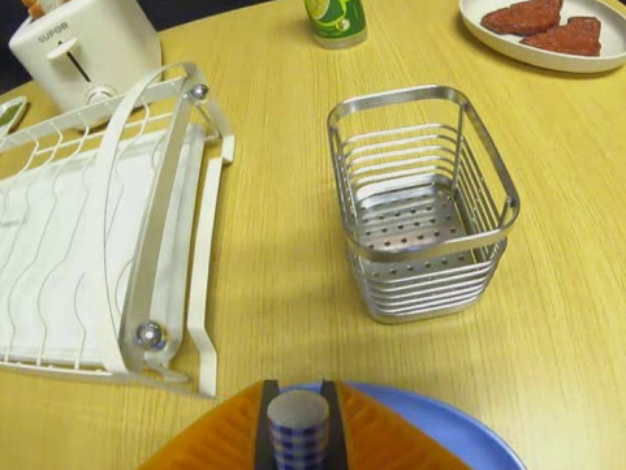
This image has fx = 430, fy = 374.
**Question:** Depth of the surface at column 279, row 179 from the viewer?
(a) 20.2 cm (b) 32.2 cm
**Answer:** b

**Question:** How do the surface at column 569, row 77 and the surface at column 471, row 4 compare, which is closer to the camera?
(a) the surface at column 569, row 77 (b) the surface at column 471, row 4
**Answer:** a

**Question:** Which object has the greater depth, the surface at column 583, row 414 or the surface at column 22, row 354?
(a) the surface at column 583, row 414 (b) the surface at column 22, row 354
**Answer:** b

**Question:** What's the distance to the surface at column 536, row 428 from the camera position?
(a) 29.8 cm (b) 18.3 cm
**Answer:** b

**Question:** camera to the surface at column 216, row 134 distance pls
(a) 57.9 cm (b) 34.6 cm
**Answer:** b

